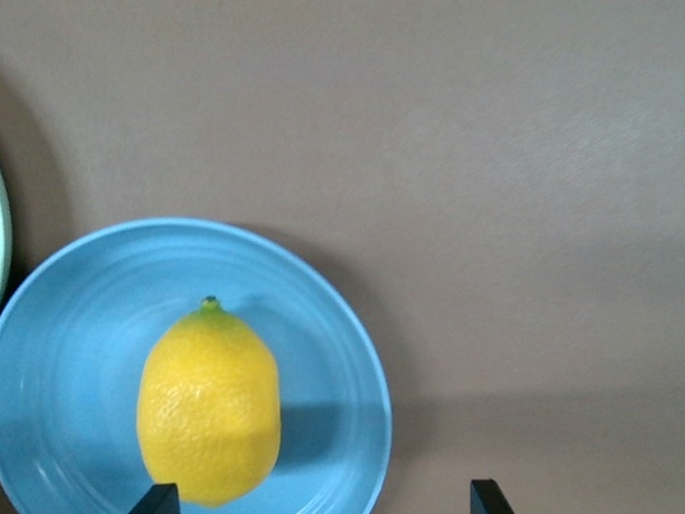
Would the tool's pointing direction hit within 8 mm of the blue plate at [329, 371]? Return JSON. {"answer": false}
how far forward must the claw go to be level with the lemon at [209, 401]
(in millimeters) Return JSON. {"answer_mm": 38}
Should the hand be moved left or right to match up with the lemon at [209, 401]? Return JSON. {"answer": "left"}
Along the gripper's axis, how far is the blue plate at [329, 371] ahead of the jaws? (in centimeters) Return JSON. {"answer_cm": 8.1}
